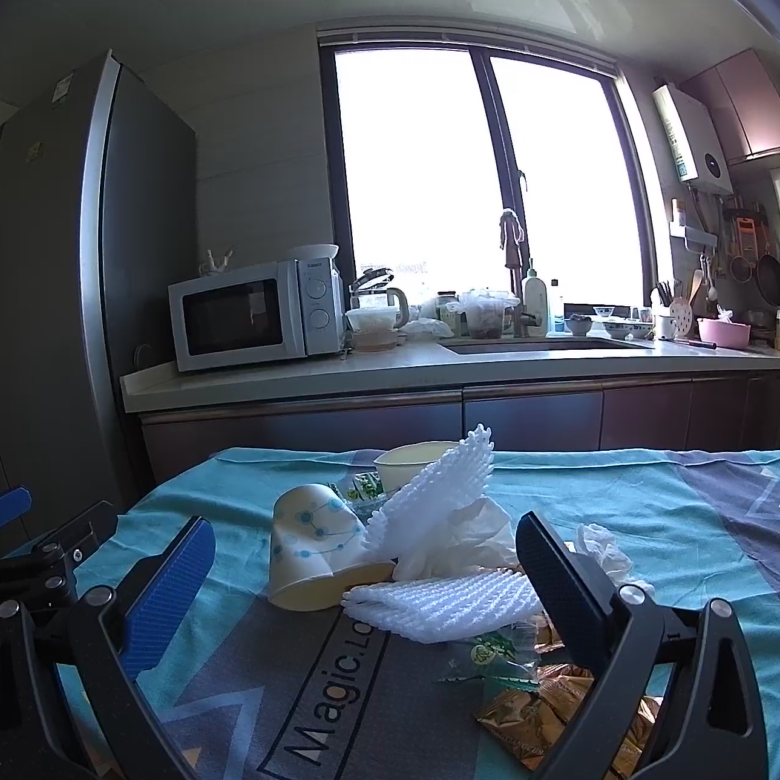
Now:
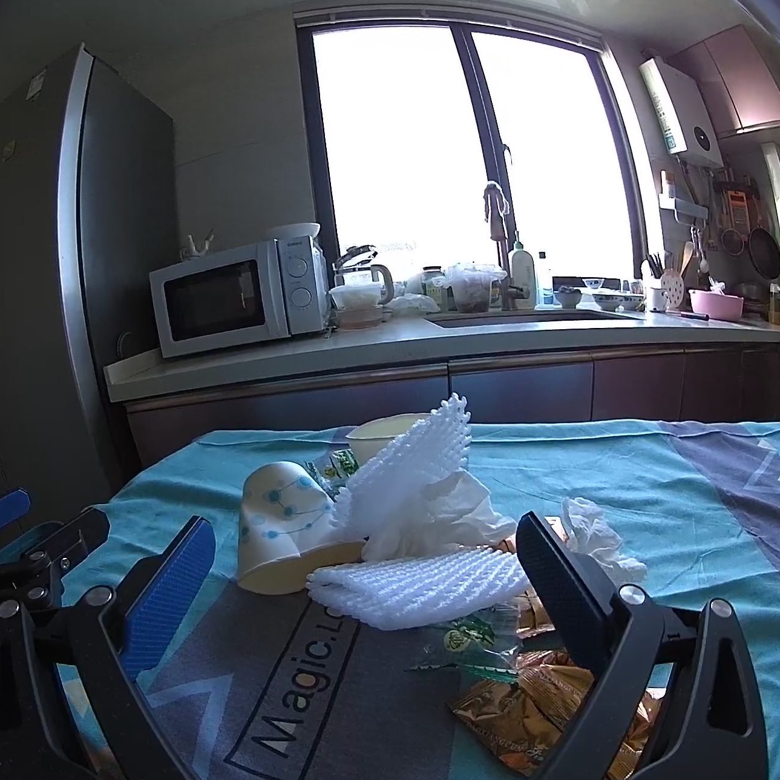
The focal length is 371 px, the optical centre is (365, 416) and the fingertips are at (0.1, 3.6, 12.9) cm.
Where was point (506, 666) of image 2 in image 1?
[528, 677]
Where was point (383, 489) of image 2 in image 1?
[415, 514]
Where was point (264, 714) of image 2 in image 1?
[296, 725]
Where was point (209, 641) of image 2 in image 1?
[239, 655]
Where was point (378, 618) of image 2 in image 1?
[419, 632]
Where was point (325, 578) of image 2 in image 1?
[362, 596]
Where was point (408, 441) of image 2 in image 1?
[440, 469]
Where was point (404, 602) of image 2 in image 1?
[443, 618]
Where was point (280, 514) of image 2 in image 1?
[312, 534]
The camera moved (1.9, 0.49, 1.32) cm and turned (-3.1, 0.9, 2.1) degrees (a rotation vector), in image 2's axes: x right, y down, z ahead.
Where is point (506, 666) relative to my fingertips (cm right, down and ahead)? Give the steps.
Match in image 1: (528, 677)
Lens distortion: too large to triangulate
Depth ~ 13.1 cm
Right of the camera ~ 6.4 cm
Down from the camera ~ 11.3 cm
Offset = (right, down, depth) - fingertips = (6.4, 11.3, 13.1) - (0.1, 3.6, 12.9) = (6.3, 7.7, 0.2) cm
Between the fingers? no
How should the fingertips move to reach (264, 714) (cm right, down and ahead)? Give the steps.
Match in image 1: (296, 725)
Lens distortion: too large to triangulate
Depth ~ 14.0 cm
Right of the camera ~ -5.2 cm
Down from the camera ~ 15.4 cm
Offset = (right, down, depth) - fingertips = (-5.2, 15.4, 14.0) - (0.1, 3.6, 12.9) = (-5.3, 11.8, 1.1) cm
Between the fingers? no
